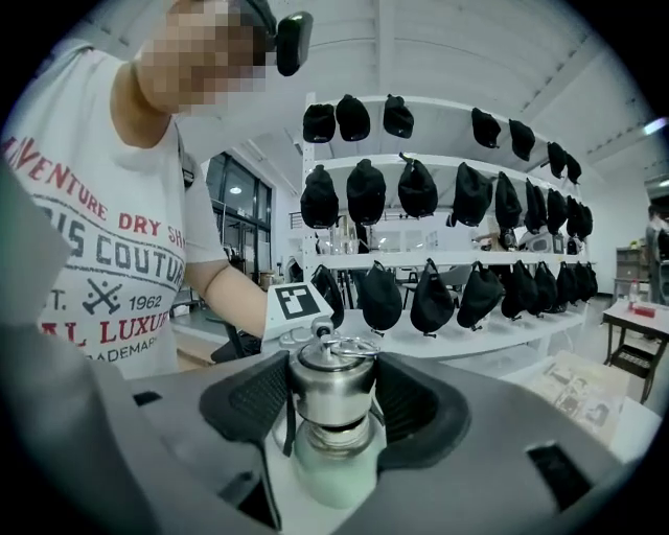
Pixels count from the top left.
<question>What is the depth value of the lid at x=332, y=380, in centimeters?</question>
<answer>8.4 cm, roughly.</answer>
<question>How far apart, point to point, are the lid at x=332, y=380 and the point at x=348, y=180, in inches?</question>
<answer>Close to 24.1 in.</answer>
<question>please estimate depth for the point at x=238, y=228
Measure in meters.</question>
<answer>It's roughly 4.395 m from the lens.</answer>
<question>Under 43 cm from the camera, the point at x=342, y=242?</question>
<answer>no</answer>
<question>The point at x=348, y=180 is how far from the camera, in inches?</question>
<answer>Roughly 21.0 in.</answer>
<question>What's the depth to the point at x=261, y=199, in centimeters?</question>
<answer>550.2 cm from the camera.</answer>
